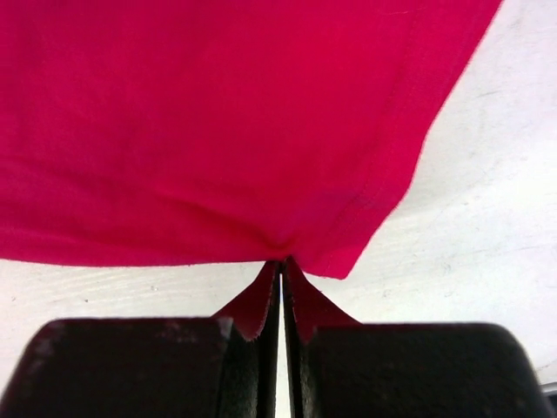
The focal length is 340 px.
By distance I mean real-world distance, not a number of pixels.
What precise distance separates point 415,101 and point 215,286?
123 mm

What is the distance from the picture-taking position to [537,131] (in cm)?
14.2

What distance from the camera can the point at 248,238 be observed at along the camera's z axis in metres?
0.150

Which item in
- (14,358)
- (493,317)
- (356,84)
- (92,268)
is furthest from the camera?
(493,317)

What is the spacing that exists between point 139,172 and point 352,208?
89 mm

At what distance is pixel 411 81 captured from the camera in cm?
12.2

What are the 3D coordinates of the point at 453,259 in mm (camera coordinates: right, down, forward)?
(90, 24, 182)

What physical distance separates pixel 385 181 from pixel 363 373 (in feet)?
0.407

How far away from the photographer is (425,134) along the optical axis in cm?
13.7

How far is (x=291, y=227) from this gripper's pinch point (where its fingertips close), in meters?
0.013

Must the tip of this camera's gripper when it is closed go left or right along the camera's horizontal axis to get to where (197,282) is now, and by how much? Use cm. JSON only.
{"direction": "left", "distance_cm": 4.2}

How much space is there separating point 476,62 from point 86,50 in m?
0.132

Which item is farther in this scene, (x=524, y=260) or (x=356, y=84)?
(x=524, y=260)

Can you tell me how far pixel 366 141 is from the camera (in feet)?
0.435

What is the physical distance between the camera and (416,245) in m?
0.173

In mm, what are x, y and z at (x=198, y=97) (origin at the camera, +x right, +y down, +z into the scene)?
(-30, -40, 117)

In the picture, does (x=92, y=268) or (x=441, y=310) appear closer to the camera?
(x=92, y=268)

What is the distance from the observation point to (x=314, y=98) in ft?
0.397

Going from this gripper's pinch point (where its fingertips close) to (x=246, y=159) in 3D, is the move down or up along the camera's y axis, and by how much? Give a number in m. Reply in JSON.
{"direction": "up", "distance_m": 0.039}

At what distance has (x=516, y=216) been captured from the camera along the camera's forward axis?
16.9 centimetres

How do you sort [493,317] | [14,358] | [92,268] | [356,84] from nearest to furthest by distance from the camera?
[356,84] < [92,268] < [14,358] < [493,317]

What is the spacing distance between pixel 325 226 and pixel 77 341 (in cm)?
12.8

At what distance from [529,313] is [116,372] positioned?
0.860 feet

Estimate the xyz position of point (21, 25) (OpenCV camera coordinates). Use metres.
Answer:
(-0.078, -0.056, 0.100)

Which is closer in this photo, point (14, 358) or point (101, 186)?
point (101, 186)

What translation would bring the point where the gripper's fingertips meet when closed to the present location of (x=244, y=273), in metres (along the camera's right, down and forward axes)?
(-0.019, 0.011, 0.020)

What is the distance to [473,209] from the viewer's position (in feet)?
0.536
